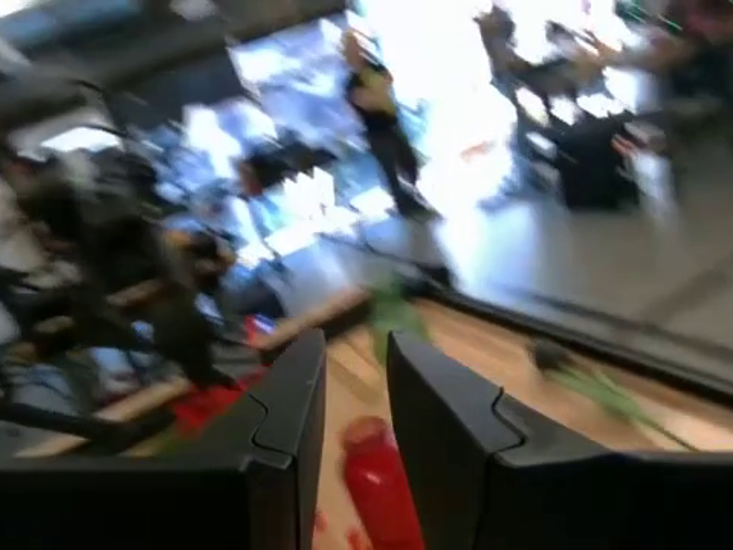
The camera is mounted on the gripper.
Tell me which of the red vase at (382, 477) and point (538, 459) is more distant from the lens. Answer: red vase at (382, 477)
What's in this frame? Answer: A blurry, tilted wrist-cam view of black gripper jaws over a wooden tabletop with a red object between them, a green stem with a dark head to the right, and a person standing in a bright room behind.
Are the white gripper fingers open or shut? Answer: They're open, but they're black, not white.
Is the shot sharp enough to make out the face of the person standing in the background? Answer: No, it's too blurry.
